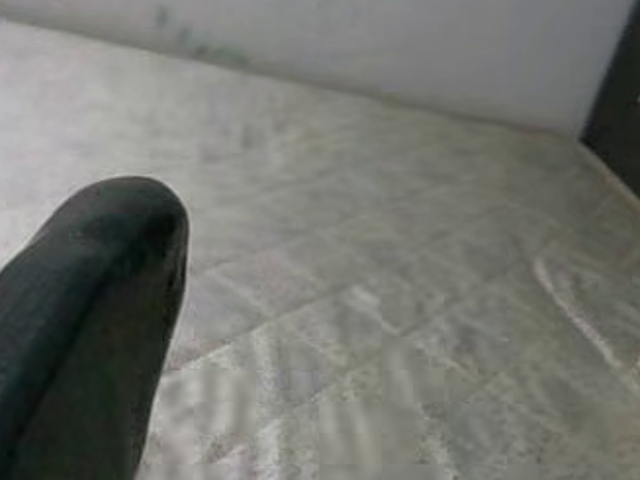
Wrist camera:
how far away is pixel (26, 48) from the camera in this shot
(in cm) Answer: 122.8
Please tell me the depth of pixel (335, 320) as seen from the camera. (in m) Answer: 0.823
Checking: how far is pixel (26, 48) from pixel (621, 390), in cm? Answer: 96.9
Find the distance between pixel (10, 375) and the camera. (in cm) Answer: 6.5
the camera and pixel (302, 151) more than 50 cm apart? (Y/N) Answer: Y
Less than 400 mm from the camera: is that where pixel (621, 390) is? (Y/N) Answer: N
